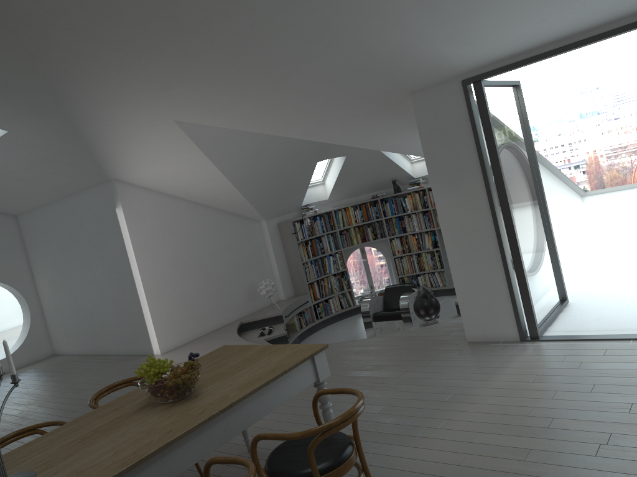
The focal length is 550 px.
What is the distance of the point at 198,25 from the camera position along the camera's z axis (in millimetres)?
4249

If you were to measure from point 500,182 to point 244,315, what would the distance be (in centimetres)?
560

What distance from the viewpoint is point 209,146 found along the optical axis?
6759 mm

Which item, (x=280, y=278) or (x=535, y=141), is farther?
(x=535, y=141)

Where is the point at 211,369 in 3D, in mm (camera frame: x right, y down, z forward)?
(-695, 960, 3590)

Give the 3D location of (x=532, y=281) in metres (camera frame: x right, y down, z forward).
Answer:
(5.19, 1.45, 13.36)

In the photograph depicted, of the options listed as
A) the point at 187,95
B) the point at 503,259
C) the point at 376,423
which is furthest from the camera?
the point at 187,95

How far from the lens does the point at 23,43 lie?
4.54 meters

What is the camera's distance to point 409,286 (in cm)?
857

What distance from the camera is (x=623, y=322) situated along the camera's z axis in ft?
15.9

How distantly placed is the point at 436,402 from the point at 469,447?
750mm

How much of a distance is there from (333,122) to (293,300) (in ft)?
14.8

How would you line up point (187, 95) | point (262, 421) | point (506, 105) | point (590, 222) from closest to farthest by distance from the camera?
point (262, 421) → point (187, 95) → point (590, 222) → point (506, 105)

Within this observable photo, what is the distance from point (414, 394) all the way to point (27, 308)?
8.12 meters

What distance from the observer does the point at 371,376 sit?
16.5ft

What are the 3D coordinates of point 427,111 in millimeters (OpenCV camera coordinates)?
(1009, -1029, 5125)

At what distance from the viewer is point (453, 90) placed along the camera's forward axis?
4.94 meters

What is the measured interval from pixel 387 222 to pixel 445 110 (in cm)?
580

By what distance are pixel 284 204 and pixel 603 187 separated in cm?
1521

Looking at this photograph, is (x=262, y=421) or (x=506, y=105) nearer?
(x=262, y=421)

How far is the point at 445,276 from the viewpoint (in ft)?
33.3

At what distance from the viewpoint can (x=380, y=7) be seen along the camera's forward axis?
3.99m

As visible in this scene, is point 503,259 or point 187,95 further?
point 187,95
